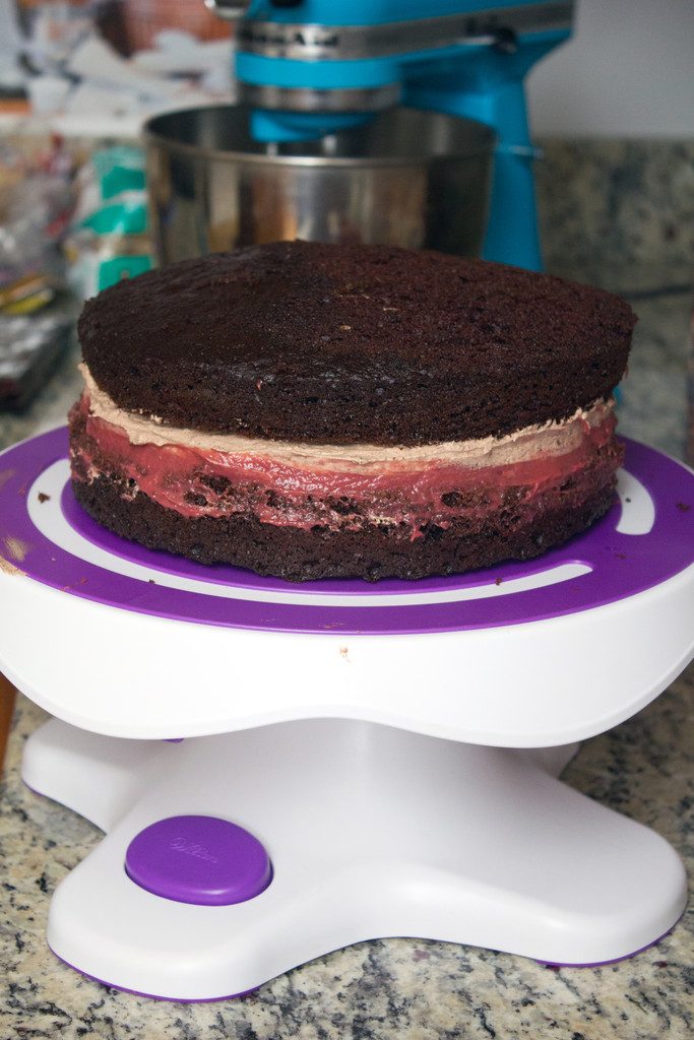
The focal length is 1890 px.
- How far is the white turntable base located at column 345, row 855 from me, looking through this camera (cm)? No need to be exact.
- 78 centimetres
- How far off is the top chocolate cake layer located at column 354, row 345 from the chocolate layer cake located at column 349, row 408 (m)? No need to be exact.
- 0.03 metres
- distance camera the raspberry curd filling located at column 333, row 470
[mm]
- 744 millimetres
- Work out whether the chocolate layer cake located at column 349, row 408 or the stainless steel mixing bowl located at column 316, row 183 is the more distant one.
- the stainless steel mixing bowl
